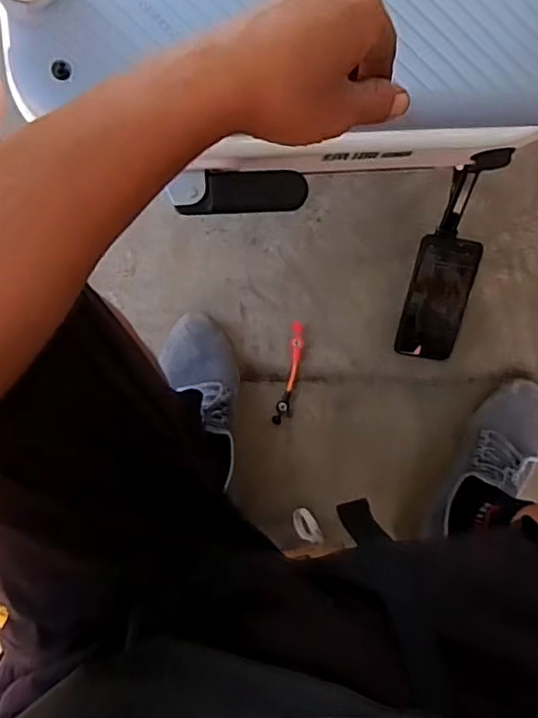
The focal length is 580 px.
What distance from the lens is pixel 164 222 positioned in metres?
0.817

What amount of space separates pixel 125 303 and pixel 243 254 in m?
0.179

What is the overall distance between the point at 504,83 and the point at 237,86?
0.340 meters

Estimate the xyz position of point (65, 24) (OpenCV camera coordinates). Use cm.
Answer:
(-16.4, -27.0, 46.4)

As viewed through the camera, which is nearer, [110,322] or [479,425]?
[110,322]

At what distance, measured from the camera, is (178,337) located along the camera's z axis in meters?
0.747

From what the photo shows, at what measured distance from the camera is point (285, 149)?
57.0 cm

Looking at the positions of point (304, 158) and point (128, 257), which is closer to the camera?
point (304, 158)

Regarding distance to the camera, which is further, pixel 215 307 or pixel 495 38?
pixel 215 307

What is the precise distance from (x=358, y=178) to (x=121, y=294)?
374mm

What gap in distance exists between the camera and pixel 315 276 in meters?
0.808

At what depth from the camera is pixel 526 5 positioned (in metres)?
0.508

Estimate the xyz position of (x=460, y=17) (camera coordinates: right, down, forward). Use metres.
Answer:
(0.168, -0.299, 0.506)

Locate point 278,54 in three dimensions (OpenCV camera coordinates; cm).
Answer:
(0.4, -14.3, 27.1)

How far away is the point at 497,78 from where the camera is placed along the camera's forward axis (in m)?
0.498

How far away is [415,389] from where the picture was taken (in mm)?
799

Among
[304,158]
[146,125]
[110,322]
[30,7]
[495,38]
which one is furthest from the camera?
[304,158]

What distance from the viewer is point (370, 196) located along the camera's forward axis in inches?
32.29

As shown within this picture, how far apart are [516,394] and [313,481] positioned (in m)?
0.296

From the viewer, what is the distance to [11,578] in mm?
359

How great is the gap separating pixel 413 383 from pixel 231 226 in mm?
337

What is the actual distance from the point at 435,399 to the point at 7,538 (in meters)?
0.592

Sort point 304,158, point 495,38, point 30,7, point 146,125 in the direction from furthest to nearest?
point 304,158
point 495,38
point 30,7
point 146,125
